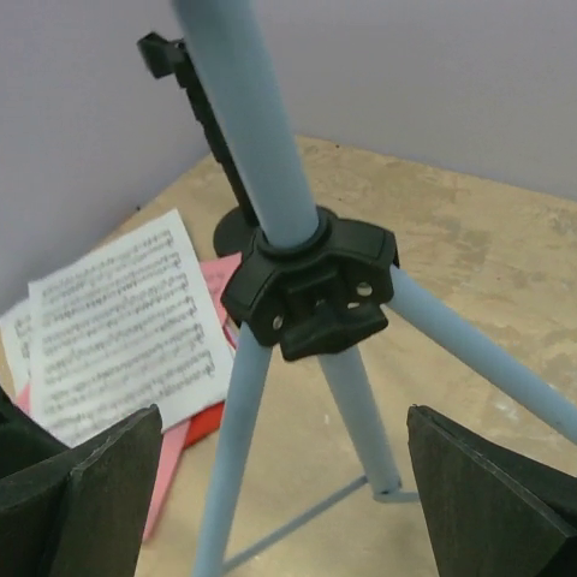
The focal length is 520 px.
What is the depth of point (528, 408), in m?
0.21
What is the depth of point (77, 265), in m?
0.65
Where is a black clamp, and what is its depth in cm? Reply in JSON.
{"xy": [309, 291], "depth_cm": 17.0}
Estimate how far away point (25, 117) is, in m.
0.60
